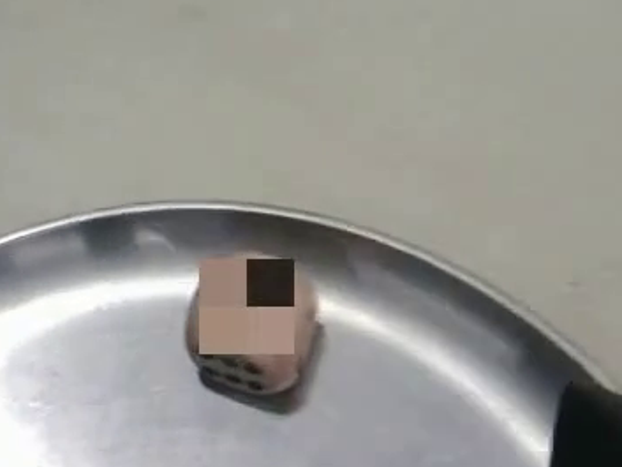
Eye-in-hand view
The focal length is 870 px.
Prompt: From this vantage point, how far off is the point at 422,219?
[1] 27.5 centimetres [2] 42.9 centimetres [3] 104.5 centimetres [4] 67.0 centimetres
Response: 1

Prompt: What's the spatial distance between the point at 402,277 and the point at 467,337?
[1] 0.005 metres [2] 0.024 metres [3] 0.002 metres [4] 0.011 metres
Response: 2

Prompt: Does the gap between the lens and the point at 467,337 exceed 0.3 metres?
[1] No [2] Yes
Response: 1

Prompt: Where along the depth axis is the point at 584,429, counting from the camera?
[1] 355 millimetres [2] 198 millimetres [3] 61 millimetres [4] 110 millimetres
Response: 4

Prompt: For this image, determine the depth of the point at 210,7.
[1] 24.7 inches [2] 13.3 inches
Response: 2

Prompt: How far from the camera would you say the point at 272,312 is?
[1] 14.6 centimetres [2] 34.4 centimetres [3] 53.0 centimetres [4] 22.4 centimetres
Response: 4

